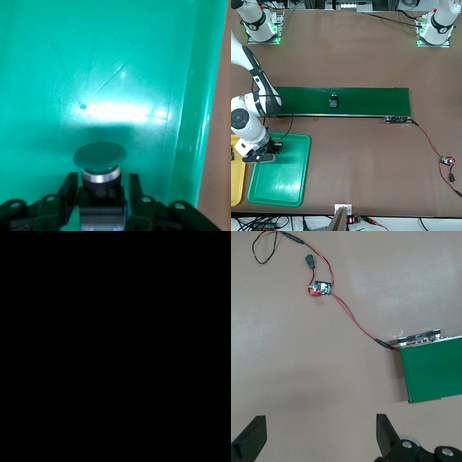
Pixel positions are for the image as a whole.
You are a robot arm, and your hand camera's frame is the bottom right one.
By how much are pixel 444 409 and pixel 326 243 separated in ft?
1.97

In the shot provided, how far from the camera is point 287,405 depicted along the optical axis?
58.2 centimetres

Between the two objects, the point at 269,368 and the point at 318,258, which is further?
the point at 269,368

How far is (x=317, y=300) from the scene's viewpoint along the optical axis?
1.801 ft

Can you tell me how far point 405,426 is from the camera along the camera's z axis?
0.58 metres

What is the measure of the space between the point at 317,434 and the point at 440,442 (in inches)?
14.92

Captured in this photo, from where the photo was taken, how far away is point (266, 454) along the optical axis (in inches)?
23.61

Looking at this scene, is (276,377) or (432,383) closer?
(432,383)

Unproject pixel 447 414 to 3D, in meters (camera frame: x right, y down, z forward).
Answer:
(0.303, 0.204, 0.575)

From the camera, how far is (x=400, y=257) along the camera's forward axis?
533mm

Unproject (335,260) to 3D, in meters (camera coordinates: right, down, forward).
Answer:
(-0.033, -0.249, 0.537)

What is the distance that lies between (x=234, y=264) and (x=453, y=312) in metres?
0.66

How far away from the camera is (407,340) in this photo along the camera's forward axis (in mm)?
489

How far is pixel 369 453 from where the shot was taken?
0.59m

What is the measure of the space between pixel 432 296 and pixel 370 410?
38.0cm

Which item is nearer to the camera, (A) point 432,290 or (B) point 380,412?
(A) point 432,290

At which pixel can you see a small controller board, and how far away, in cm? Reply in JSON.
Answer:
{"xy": [321, 289], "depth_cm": 53.6}

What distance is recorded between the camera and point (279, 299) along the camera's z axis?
55.0 cm
